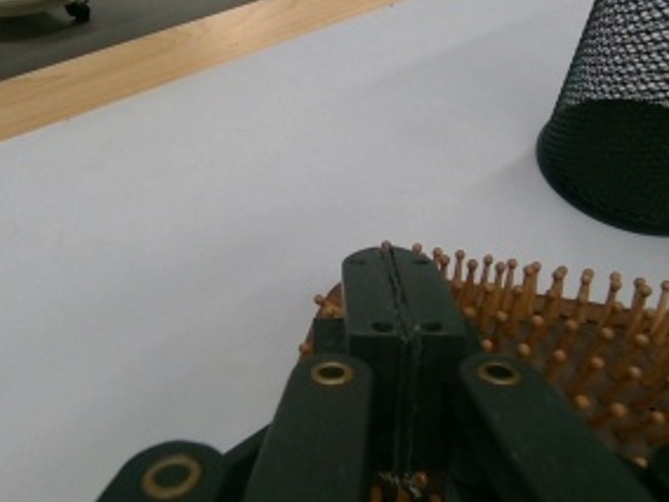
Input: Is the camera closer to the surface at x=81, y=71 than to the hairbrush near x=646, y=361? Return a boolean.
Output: False
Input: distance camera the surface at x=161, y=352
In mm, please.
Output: 170mm.
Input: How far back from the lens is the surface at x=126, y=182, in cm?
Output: 22.4cm.
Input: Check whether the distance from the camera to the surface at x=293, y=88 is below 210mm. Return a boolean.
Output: False
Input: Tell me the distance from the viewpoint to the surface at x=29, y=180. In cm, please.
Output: 22.6cm.
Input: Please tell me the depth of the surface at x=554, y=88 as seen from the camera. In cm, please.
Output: 26.4cm.
